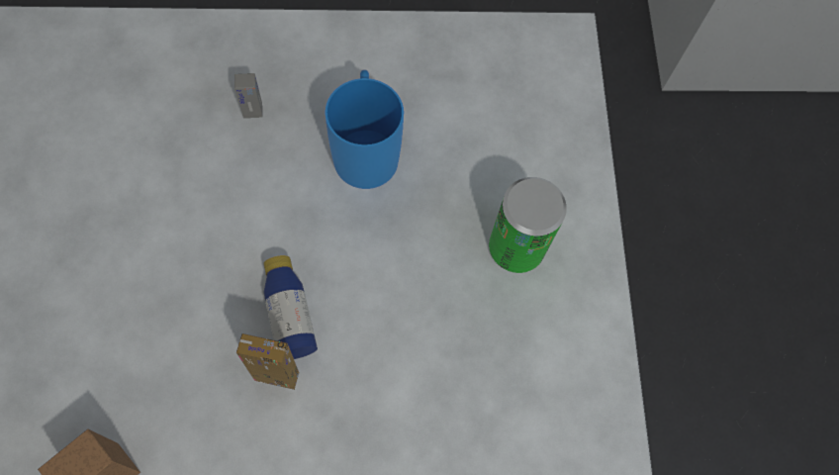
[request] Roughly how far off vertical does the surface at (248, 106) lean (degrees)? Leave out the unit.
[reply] 0
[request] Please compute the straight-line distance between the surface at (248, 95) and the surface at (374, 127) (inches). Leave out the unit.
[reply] 6
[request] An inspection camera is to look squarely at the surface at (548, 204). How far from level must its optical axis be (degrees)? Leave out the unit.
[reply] 90
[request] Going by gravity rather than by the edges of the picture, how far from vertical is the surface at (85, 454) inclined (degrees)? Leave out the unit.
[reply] 90
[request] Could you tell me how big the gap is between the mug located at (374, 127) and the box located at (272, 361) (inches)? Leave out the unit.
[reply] 9
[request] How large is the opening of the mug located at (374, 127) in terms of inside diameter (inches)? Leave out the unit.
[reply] 3
